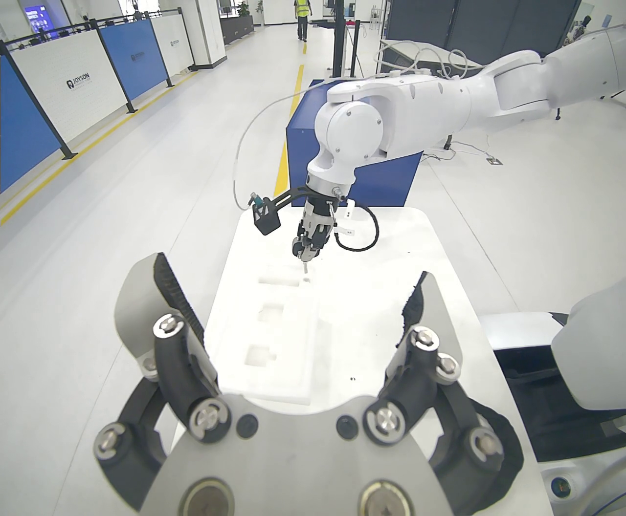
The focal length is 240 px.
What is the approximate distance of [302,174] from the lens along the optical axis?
78.0cm

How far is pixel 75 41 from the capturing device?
2.38m

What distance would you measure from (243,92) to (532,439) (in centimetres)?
475.7

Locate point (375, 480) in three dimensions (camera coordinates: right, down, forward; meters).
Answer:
(0.016, 0.045, 0.046)

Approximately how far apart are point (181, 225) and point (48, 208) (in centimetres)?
139.8

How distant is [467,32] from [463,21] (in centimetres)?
14.4

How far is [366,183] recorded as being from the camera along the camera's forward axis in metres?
0.76

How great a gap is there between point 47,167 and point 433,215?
12.976 feet

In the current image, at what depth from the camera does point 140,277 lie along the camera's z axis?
0.09m

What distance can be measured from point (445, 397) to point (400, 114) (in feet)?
1.09

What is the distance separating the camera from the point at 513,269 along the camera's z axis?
133.1 centimetres

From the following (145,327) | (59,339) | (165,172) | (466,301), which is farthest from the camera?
(165,172)

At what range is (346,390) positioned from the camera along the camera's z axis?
0.42 m

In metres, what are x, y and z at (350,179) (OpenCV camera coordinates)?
(0.078, -0.128, 0.359)

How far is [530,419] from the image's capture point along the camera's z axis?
24.05 inches

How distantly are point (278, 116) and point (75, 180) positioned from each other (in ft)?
7.72

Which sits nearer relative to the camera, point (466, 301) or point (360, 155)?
point (360, 155)

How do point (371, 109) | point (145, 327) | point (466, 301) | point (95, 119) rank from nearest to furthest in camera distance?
point (145, 327) < point (371, 109) < point (466, 301) < point (95, 119)

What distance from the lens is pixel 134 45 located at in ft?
10.77

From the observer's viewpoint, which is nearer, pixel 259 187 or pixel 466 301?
pixel 466 301

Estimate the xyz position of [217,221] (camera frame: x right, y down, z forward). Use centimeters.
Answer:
(-58.9, -29.6, 167.5)

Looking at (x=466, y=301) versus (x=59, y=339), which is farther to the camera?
(x=59, y=339)

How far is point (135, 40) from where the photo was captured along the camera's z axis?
329.1 cm
